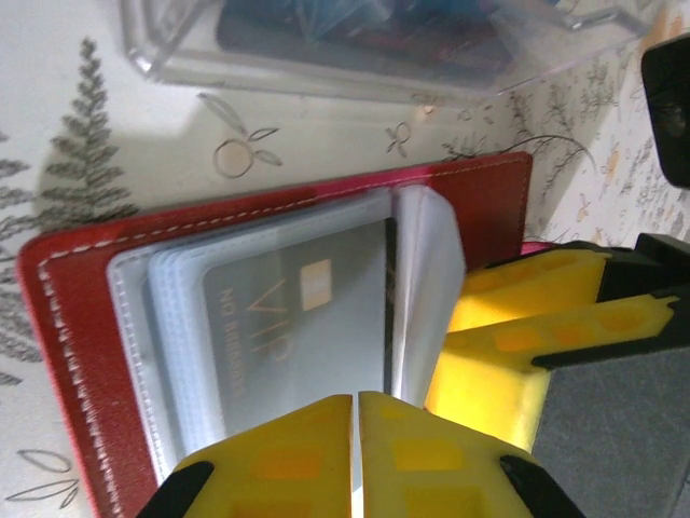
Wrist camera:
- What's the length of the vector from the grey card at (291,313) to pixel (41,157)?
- about 5.3 centimetres
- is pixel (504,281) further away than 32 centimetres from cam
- no
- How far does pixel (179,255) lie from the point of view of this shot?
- about 7.4 centimetres
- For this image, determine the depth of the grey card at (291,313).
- about 9.3 centimetres
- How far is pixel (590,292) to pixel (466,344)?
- about 5.2 centimetres
